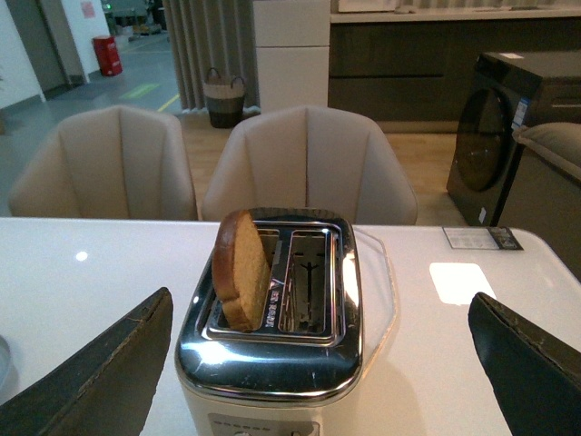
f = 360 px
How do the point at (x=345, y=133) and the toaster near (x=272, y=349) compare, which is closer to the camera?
toaster near (x=272, y=349)
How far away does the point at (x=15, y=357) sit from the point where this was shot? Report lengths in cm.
49.9
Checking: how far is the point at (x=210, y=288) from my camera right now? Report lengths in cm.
34.1
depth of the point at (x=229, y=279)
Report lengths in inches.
11.6
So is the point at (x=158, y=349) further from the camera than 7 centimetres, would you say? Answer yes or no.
yes
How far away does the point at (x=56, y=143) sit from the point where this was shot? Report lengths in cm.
92.1
